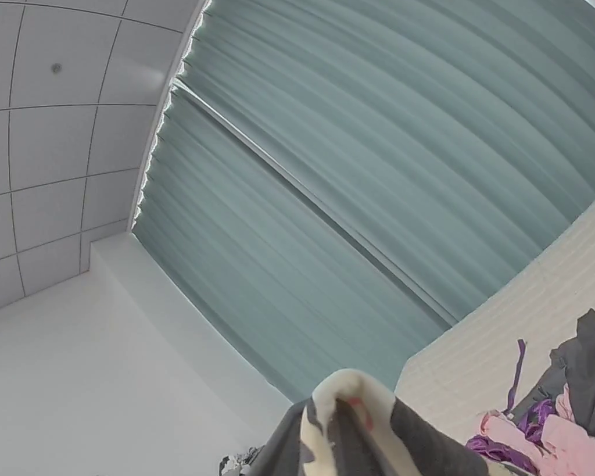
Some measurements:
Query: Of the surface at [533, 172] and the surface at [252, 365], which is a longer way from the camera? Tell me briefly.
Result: Looks like the surface at [252, 365].
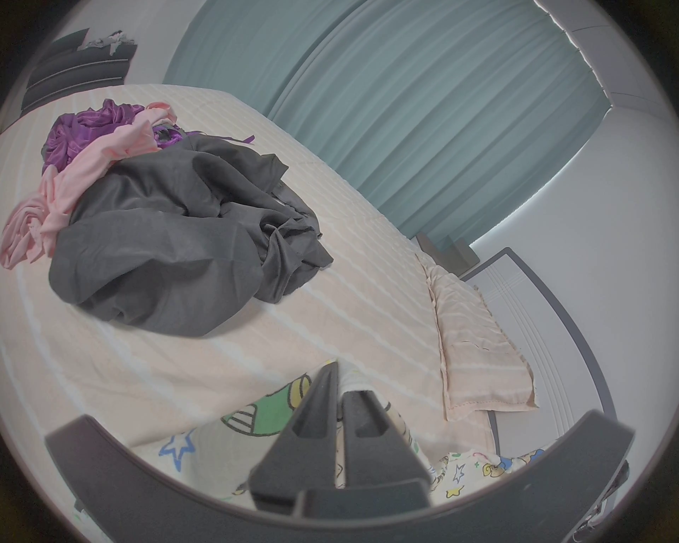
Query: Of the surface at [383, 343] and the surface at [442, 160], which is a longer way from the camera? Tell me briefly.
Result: Looks like the surface at [442, 160].
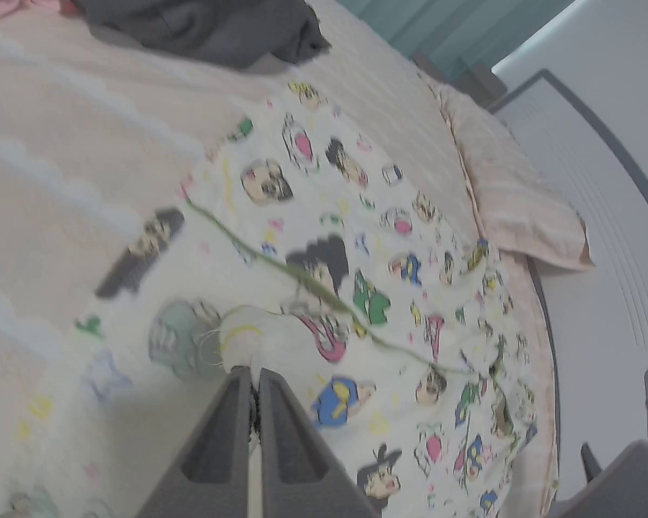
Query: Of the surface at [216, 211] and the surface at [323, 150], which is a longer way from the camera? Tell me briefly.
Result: Looks like the surface at [323, 150].
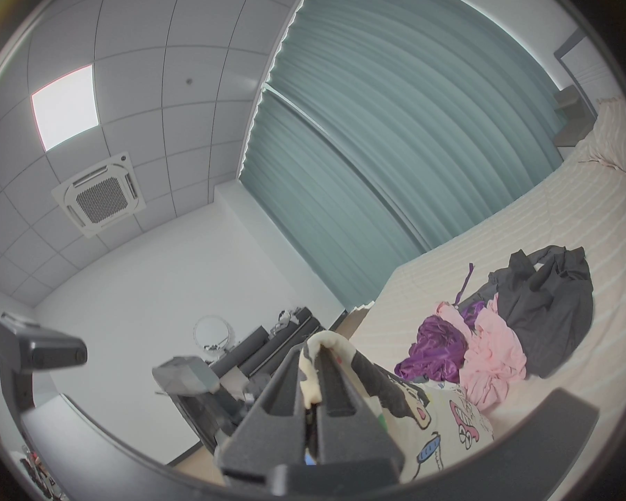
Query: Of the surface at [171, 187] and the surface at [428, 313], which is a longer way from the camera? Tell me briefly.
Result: Looks like the surface at [171, 187].
